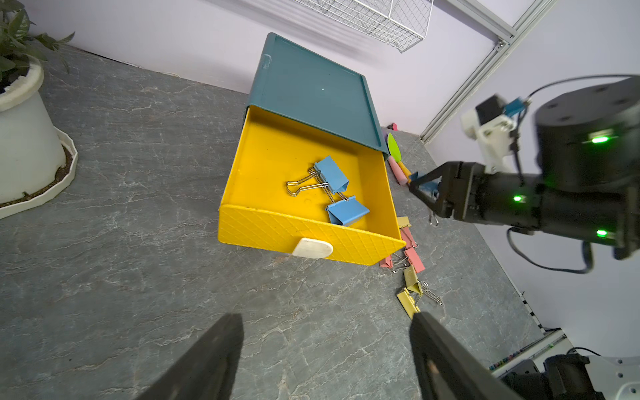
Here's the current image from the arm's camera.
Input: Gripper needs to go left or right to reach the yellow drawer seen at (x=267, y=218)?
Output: Left
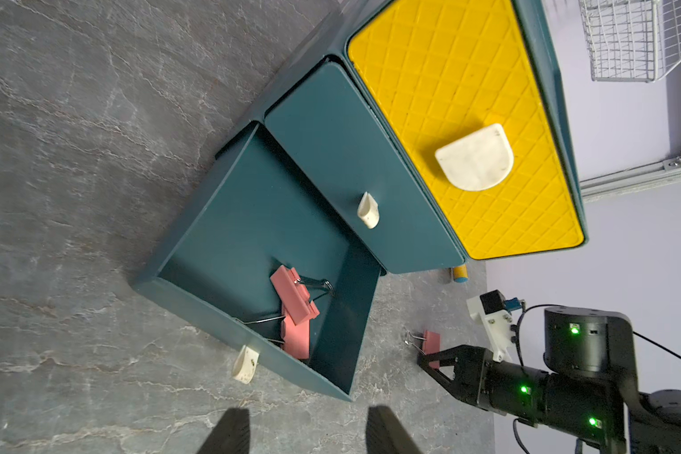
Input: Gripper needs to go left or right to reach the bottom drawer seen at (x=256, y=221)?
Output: Left
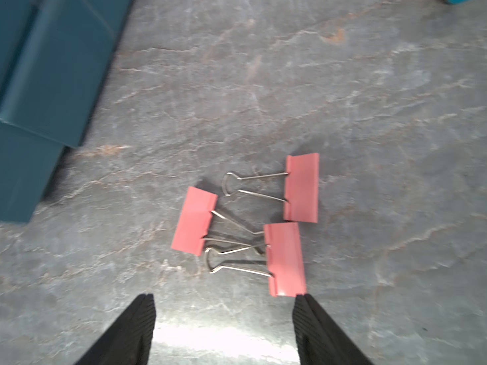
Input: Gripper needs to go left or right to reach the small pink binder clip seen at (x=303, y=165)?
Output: Right
